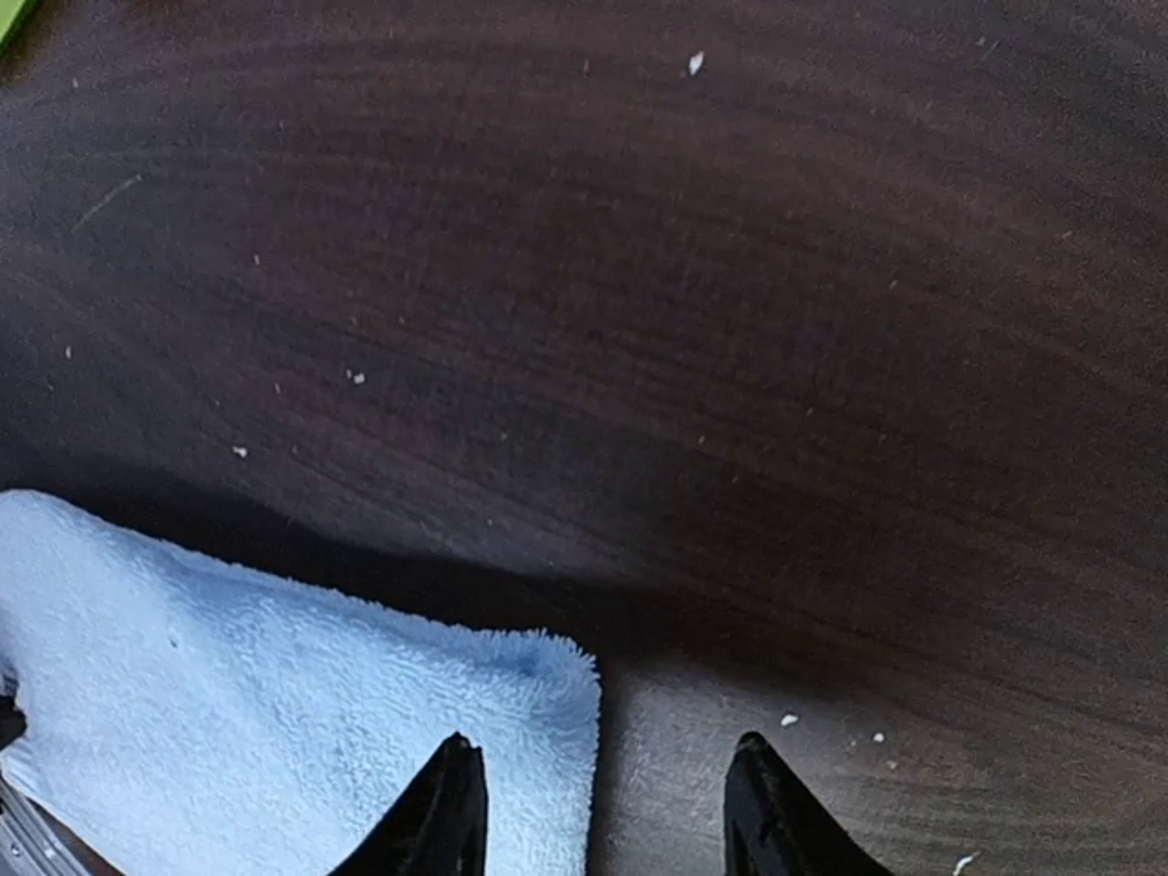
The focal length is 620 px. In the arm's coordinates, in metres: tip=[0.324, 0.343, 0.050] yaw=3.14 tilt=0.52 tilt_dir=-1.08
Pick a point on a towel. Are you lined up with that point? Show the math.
Towel: pixel (232, 719)
Where the gripper would land: (648, 685)
Offset right in the image ≈ -0.124 m
Offset up in the image ≈ -0.026 m
Image right, in the arm's axes = (cos(yaw), sin(yaw)) = (cos(3.14), sin(3.14)) = (-1.000, 0.002)
Image up, in the arm's axes = (-sin(yaw), cos(yaw)) = (-0.002, -1.000)
Move = offset right · image right + offset up · image up = -0.124 · (-1.000, 0.002) + (-0.026) · (-0.002, -1.000) = (0.124, 0.026) m
Target = tip + move = (0.324, 0.343) + (0.124, 0.026) = (0.448, 0.369) m
Distance to move = √(0.124² + 0.026²) = 0.127 m
Lined up (within 0.02 m)? 0.127 ≥ 0.02, so no
